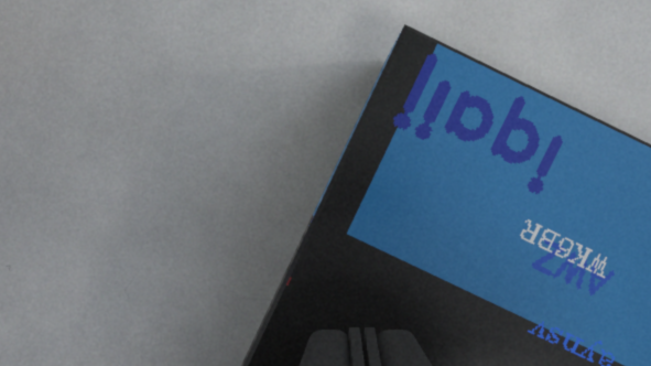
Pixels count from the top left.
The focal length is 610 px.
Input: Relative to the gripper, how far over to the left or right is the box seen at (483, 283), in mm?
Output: 22 mm to the right
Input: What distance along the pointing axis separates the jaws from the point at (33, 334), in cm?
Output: 2.9 cm
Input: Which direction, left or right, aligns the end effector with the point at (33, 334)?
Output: left
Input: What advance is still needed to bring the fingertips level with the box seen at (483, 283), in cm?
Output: 0.7 cm
